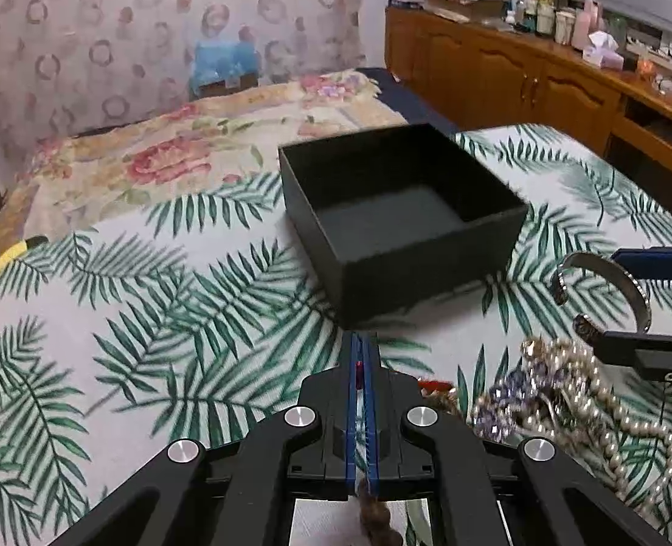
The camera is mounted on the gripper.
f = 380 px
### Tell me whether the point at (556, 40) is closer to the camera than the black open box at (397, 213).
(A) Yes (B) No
B

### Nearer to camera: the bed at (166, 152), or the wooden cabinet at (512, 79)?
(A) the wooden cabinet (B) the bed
B

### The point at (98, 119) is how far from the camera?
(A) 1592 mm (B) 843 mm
A

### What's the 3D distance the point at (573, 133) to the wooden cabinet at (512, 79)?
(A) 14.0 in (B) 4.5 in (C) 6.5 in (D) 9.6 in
A

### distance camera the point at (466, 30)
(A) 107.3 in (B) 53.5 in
B

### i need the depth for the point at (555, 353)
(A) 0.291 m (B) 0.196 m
B

